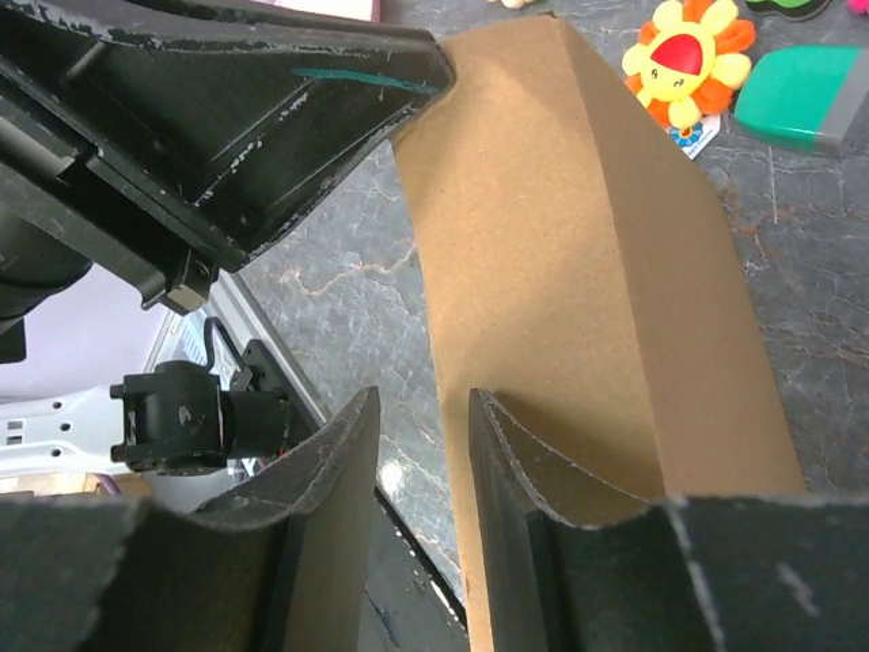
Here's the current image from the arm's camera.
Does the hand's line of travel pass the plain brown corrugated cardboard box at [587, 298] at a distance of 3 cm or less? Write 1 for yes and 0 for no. 0
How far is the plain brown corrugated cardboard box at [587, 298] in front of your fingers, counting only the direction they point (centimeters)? 1
